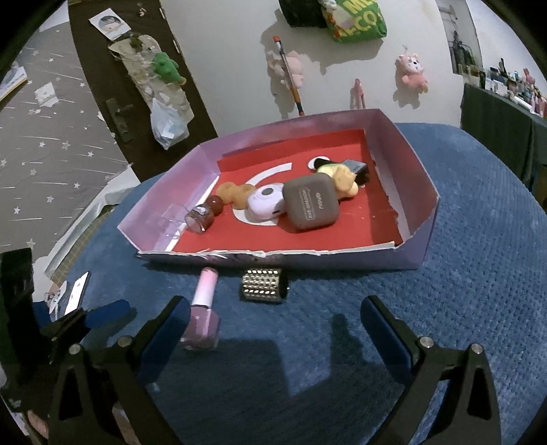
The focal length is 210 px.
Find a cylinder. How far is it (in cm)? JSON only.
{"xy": [263, 284], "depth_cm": 15.0}
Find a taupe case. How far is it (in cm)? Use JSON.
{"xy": [309, 204], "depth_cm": 18.5}
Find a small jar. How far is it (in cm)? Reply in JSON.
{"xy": [200, 217], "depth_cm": 24.5}
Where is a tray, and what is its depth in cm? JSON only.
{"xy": [403, 157], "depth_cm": 15.8}
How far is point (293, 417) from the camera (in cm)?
9.5
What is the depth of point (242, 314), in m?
0.162
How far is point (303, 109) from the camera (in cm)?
117.1
